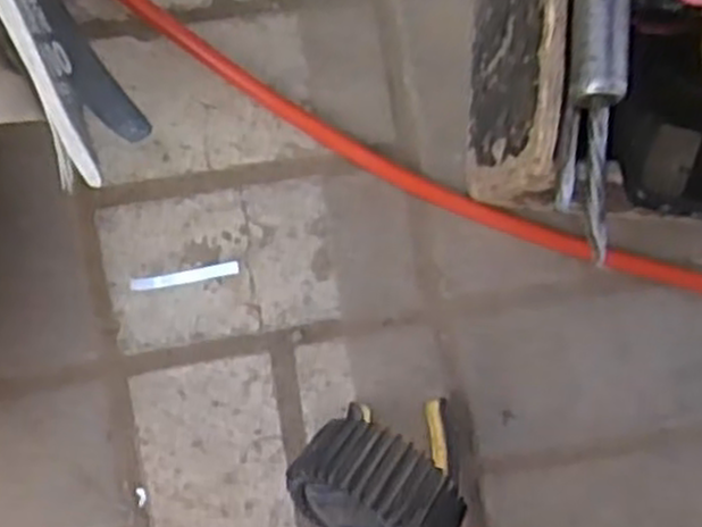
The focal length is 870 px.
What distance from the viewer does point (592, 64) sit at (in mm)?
455

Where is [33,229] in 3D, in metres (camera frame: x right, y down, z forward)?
(-0.183, -0.020, 0.484)

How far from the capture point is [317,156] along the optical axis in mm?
534

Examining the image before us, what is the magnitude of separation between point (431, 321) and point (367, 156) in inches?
4.21

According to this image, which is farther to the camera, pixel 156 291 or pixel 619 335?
pixel 619 335

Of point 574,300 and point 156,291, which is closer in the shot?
point 156,291

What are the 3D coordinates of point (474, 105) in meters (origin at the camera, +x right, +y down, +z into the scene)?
(0.068, -0.091, 0.546)

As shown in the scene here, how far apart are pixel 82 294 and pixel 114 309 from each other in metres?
0.020

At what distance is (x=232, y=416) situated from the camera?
510mm

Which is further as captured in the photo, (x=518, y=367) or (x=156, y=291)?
(x=518, y=367)

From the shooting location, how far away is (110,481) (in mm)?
484

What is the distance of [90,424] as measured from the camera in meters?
0.484

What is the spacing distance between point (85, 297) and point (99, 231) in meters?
0.040

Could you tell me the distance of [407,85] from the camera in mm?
553

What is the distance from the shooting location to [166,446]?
1.636ft

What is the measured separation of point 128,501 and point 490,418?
0.222 m

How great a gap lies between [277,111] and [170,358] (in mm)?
161

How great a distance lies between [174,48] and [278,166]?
3.71 inches

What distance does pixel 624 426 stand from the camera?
1.855ft

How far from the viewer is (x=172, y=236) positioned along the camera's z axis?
1.672ft

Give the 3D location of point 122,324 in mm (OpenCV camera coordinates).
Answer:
(-134, 35, 497)
